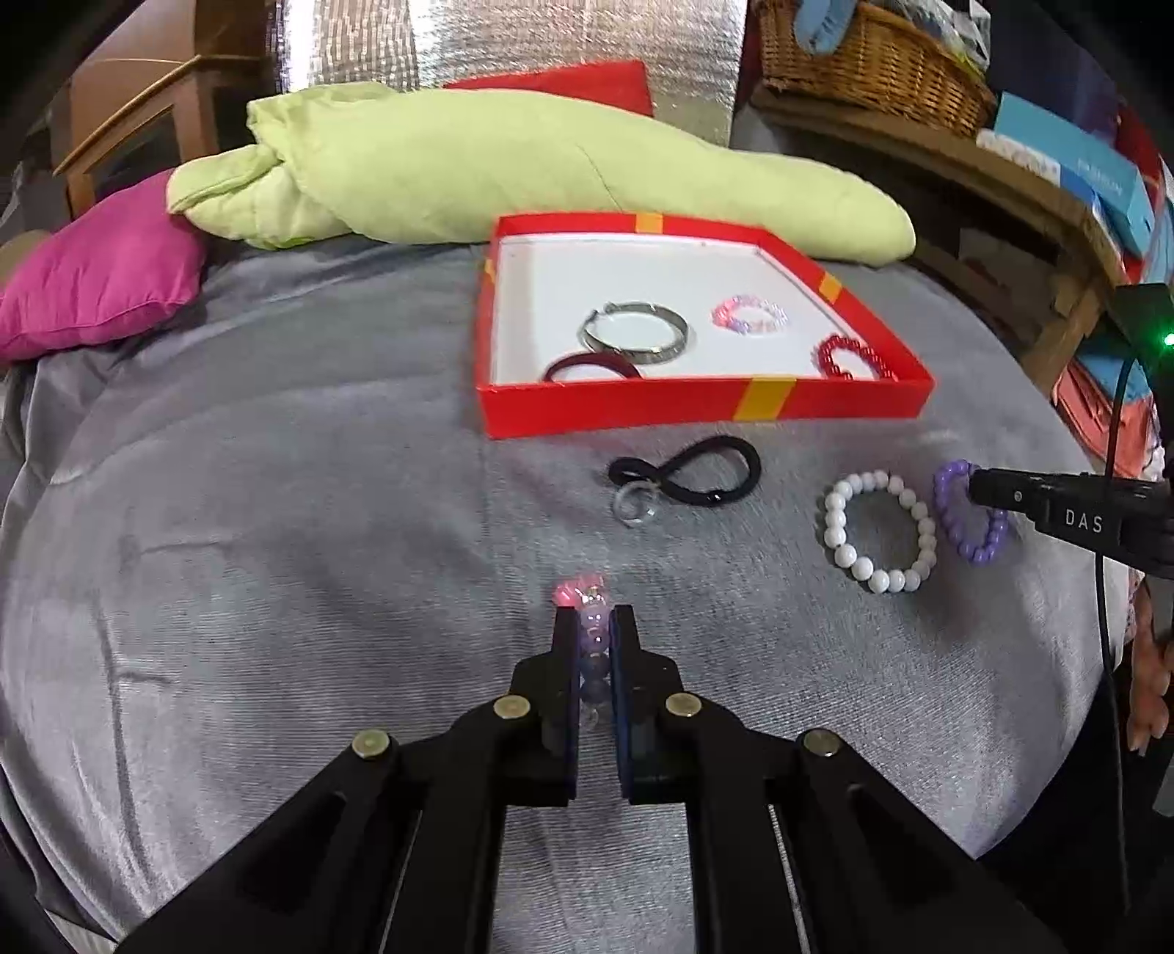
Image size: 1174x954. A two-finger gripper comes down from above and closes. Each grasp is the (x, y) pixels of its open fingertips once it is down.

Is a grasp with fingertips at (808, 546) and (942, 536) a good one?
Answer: Yes

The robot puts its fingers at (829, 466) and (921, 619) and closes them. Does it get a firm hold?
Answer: Yes

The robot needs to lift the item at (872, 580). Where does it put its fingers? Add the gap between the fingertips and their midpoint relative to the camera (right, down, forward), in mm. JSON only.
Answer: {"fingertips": [[817, 475], [940, 594]], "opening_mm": 84, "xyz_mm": [134, 13, 173]}

